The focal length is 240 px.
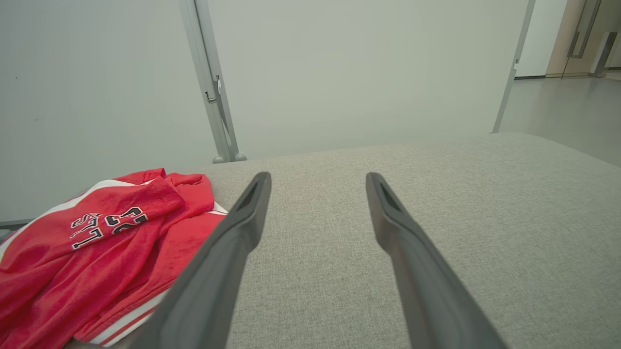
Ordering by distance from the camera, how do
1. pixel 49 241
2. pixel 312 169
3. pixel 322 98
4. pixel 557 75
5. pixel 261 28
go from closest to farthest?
pixel 49 241, pixel 312 169, pixel 261 28, pixel 322 98, pixel 557 75

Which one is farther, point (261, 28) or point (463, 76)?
point (463, 76)

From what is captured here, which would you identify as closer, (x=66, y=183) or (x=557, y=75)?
(x=66, y=183)

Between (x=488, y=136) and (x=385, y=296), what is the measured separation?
49.9 cm

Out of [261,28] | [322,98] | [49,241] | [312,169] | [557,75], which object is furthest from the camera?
[557,75]

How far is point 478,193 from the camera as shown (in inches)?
12.28

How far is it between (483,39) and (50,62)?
1.19 m

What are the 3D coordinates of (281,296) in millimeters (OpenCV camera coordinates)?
(-25, 115, 208)

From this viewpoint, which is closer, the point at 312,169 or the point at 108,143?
the point at 312,169

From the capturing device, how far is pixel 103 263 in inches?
7.79

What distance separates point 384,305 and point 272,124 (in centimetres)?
62.3

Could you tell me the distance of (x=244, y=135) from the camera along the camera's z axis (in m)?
0.75

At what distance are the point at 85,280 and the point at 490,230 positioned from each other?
391mm

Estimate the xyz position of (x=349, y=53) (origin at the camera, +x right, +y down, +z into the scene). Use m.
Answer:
(0.111, -0.322, 0.665)

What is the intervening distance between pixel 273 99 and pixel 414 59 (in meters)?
0.43

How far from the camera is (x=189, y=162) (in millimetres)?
743

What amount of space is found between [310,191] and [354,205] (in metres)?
0.07

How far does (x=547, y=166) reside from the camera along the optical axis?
0.38 meters

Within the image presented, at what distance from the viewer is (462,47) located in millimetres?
685

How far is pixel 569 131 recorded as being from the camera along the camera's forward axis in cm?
155.1

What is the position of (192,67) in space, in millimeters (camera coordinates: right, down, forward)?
(-311, -265, 622)

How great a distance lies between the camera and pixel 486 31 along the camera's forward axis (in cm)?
66.9

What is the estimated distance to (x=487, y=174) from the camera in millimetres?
357
